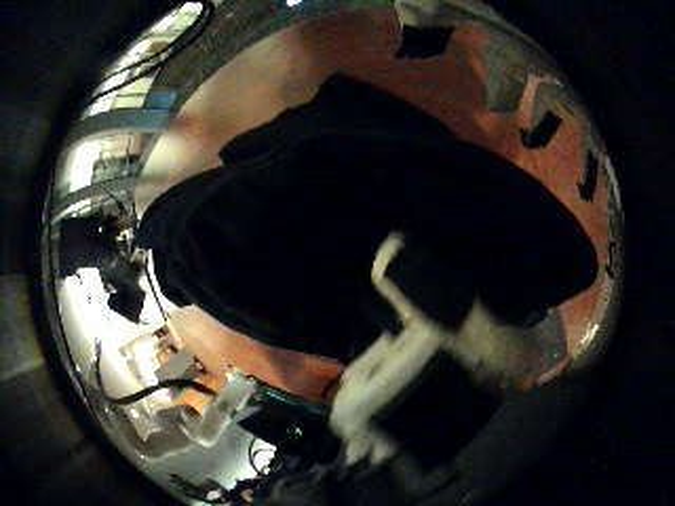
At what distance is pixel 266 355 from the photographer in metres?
0.22

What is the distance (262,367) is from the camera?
24.9 centimetres

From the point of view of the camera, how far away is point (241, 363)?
283 mm

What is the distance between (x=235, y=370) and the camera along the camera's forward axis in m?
0.43

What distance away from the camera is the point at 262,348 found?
222mm

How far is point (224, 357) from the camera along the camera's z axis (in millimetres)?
315

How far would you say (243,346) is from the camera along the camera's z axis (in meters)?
0.24
